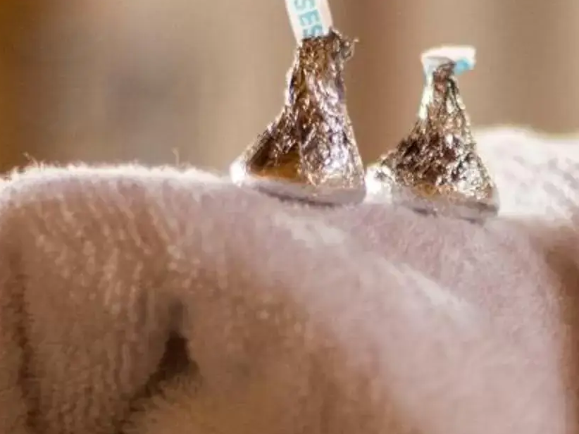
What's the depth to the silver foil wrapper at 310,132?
54.7 centimeters
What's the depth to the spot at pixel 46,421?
53.9 centimeters
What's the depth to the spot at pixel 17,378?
53.6 centimeters
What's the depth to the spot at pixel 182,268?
51.4 centimeters
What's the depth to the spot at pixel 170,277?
51.7 centimeters
